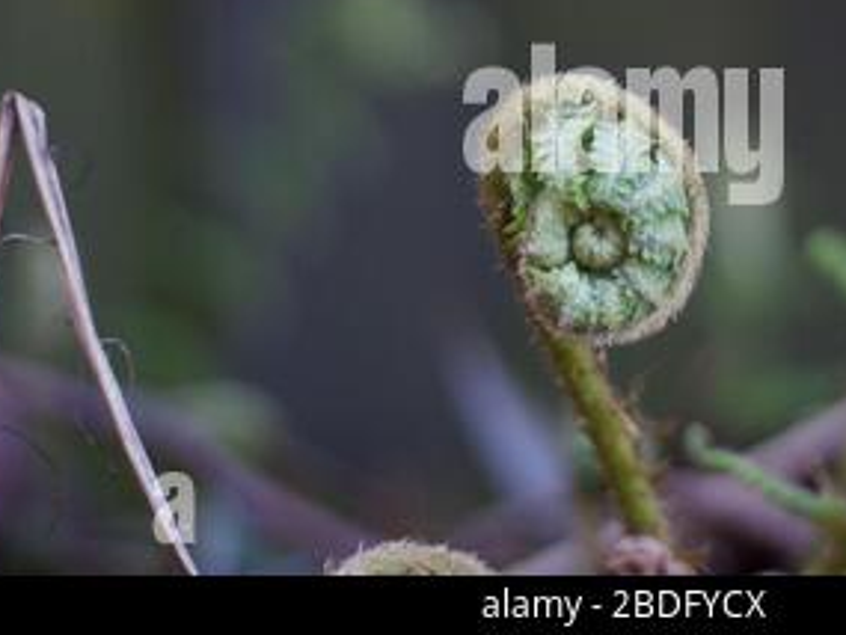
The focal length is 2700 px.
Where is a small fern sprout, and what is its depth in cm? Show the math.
Pixel: (595, 244)
Endpoints: (571, 72), (636, 535)
Size in pixels = √((636 - 571)² + (535 - 72)²) = 468 px
Actual size ≈ 7.5 cm
Distance from the camera = focal length · actual size / size in pixels = 2700 · 7.5 / 468 = 43.3 cm
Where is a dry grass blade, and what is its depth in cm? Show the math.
Pixel: (78, 307)
Endpoints: (13, 93), (191, 574)
Size in pixels = √((191 - 13)² + (574 - 93)²) = 513 px
Actual size ≈ 8.5 cm
Distance from the camera = focal length · actual size / size in pixels = 2700 · 8.5 / 513 = 44.7 cm
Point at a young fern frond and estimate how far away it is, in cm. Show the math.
Pixel: (764, 479)
Endpoints: (684, 440), (844, 517)
Size in pixels = √((844 - 684)² + (517 - 440)²) = 178 px
Actual size ≈ 3.0 cm
Distance from the camera = focal length · actual size / size in pixels = 2700 · 3.0 / 178 = 45.5 cm
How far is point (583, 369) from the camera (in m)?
0.46
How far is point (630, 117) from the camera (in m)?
0.44
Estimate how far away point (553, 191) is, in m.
0.43
